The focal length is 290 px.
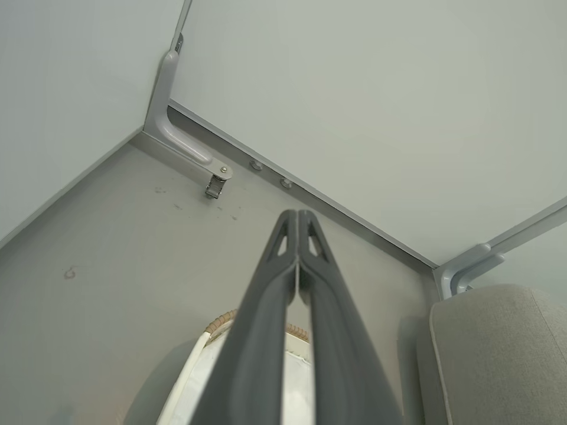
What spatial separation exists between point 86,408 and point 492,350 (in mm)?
655

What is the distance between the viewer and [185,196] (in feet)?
2.13

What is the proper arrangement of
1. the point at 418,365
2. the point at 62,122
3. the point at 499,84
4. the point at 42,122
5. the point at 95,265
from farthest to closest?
1. the point at 418,365
2. the point at 499,84
3. the point at 95,265
4. the point at 62,122
5. the point at 42,122

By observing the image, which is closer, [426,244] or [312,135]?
[312,135]

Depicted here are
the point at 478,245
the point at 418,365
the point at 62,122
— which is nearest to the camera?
the point at 62,122

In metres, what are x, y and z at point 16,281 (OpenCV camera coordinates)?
(-0.385, 0.100, 0.410)

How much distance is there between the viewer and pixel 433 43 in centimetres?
50.8

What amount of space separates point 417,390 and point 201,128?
853mm

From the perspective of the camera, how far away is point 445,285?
0.87 meters

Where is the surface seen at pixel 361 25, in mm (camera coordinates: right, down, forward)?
(143, -345, 510)

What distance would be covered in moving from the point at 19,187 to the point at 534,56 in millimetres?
827

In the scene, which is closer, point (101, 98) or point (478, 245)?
point (101, 98)

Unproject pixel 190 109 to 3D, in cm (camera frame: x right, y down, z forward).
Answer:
(-22.5, -25.1, 69.4)

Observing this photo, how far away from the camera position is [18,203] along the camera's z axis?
1.154 ft

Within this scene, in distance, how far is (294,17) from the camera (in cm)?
52.2

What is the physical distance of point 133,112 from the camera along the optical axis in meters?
0.51

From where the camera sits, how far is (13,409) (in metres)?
0.34

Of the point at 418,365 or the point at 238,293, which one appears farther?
the point at 418,365

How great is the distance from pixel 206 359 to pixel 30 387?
21.8cm

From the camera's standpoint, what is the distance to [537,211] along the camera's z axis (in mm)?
709

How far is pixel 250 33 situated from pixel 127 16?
0.908ft

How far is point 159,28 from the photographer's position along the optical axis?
419 millimetres

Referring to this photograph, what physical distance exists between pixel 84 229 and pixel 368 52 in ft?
2.01
